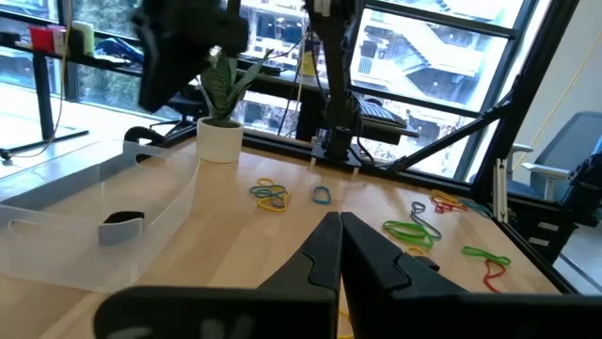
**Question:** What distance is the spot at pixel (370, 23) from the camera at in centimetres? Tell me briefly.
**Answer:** 249cm from the camera.

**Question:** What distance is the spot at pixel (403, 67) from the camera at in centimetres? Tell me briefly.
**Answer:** 257cm from the camera.

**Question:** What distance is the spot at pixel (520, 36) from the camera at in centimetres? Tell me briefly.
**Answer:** 242cm from the camera.

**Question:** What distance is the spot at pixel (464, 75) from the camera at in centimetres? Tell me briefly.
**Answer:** 255cm from the camera.

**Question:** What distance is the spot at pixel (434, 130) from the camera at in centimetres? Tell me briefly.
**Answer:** 268cm from the camera.

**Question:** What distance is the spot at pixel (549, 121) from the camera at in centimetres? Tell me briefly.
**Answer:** 223cm from the camera.

